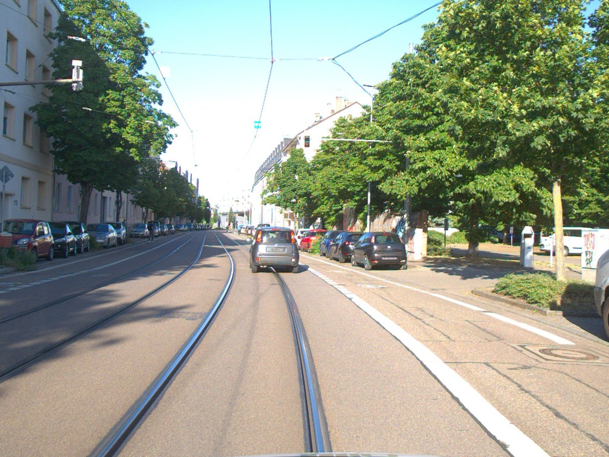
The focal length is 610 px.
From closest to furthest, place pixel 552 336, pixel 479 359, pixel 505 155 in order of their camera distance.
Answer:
1. pixel 479 359
2. pixel 552 336
3. pixel 505 155

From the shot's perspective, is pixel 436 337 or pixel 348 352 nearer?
pixel 348 352

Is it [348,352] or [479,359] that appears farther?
[348,352]

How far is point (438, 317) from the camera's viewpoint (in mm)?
10827

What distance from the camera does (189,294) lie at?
538 inches

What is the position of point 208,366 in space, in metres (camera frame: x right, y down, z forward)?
(-1.08, 1.47, 6.90)

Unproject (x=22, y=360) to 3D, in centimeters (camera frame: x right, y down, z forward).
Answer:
(-313, 140, 690)

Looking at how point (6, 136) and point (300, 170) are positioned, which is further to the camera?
point (300, 170)

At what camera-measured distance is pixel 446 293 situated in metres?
15.3

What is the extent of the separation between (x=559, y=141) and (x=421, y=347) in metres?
6.15

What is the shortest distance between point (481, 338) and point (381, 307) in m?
3.35

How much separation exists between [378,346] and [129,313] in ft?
15.8

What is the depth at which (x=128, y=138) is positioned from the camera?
108ft

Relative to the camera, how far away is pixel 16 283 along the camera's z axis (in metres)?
14.8

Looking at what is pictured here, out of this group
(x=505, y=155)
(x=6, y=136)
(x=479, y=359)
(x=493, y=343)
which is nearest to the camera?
(x=479, y=359)

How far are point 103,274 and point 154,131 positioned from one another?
1663cm

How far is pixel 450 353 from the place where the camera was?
7.47 metres

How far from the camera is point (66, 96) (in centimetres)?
3188

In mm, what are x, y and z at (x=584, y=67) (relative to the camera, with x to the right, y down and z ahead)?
(5317, -2914, 11570)

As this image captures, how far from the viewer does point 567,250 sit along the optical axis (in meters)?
13.0

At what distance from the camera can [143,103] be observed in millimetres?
38706

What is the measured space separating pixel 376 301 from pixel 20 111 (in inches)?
989

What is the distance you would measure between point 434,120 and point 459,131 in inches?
499
